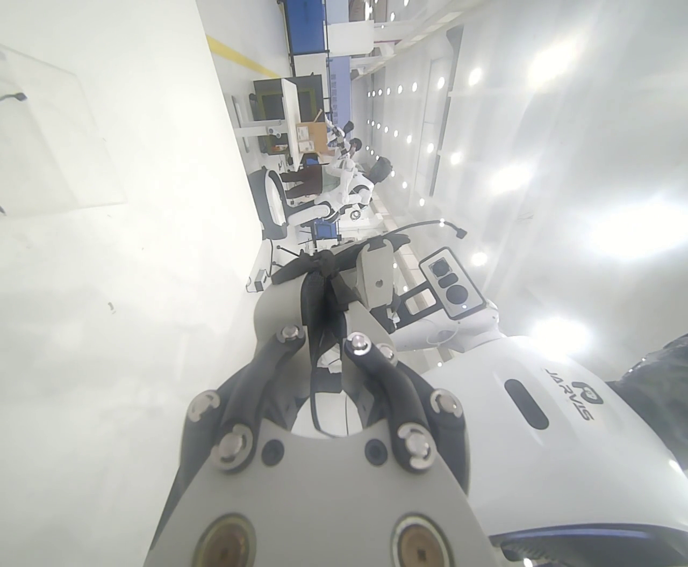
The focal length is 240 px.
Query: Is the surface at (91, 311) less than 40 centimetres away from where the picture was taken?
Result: yes
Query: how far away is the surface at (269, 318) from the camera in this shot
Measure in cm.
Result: 11.8
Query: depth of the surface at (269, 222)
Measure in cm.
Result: 239.3
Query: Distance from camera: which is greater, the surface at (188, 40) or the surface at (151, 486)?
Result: surface at (188, 40)
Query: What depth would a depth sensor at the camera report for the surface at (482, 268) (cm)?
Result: 481.4
